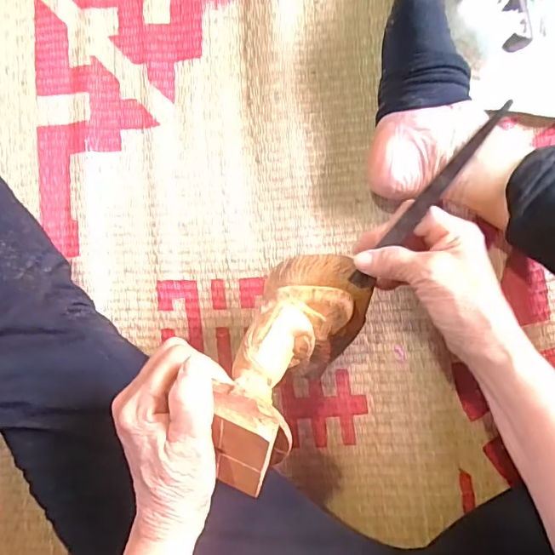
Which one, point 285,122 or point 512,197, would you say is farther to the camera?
point 285,122

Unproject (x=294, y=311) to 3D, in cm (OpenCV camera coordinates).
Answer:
(1.3, 2.5, 36.2)

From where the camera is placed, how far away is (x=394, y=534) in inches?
17.67

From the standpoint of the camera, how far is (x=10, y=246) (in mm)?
435

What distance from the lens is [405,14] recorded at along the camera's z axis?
389mm

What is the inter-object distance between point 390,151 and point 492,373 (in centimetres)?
20.2

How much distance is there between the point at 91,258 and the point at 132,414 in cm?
26.1

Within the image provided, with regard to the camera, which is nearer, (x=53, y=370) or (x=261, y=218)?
(x=53, y=370)

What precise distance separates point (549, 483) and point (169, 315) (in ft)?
1.138

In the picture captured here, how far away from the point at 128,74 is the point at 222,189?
0.157 m

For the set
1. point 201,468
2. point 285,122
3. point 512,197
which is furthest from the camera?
point 285,122

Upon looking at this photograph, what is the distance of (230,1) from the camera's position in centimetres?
48.0

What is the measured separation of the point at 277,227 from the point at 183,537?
28.1 centimetres

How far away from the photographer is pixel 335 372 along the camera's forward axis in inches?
18.19

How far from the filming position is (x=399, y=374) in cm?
45.3

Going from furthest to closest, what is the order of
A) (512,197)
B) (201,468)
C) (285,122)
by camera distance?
1. (285,122)
2. (512,197)
3. (201,468)

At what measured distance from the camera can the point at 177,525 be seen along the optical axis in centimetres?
28.8

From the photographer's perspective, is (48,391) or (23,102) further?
(23,102)

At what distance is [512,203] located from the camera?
1.225ft

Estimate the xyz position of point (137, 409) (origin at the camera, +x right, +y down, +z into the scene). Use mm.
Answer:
(-81, 77, 279)

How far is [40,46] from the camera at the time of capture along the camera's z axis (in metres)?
0.506

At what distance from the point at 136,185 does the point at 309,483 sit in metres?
0.341

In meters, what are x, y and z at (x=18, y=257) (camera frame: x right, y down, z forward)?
(-0.235, -0.018, 0.435)
